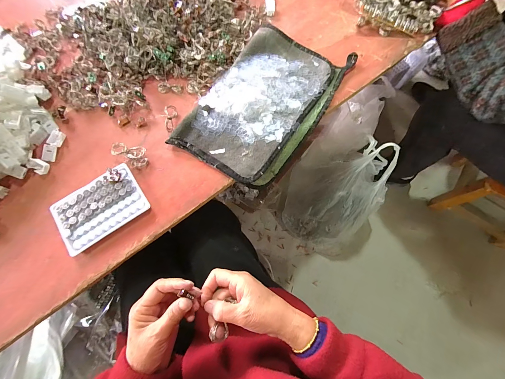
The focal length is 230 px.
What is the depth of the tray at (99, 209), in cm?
36.4
